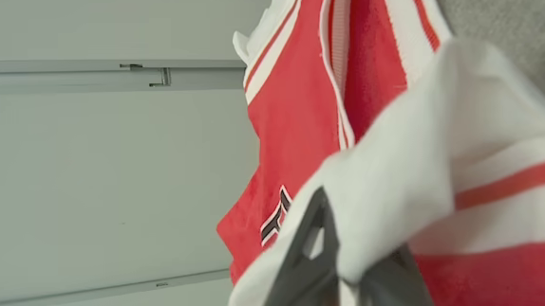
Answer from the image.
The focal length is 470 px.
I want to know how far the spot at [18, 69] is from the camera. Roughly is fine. The depth is 67cm.
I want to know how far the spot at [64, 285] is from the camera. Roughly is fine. The depth is 118cm.
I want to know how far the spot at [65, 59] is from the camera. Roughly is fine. The depth is 69cm.
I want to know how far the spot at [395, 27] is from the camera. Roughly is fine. The depth is 13cm.
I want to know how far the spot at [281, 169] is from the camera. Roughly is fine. The depth is 23cm.
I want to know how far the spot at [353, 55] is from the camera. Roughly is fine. The depth is 16cm.
